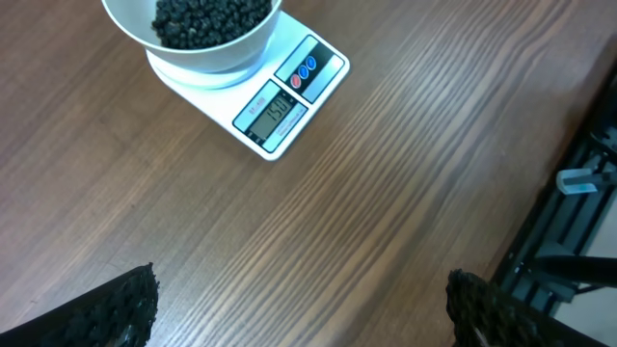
**Need the vertical delta between the gripper's pointing axis and the bowl @ 252,43 in tool coordinates. Use meters. Reply in plain English.**
I'd say 0.054 meters up.

**teleop check: sideways distance from claw to the bowl @ 252,43 in meters? Reply in plain English.**
About 0.051 meters left, I think.

**Side offset from my fingertips to the scale @ 262,99 in meters? Reply in plain English.**
0.050 meters left or so.

**How far forward of the tool tip is the scale @ 262,99, along the tool axis in meters? Reply in plain English.**
Approximately 0.268 meters.

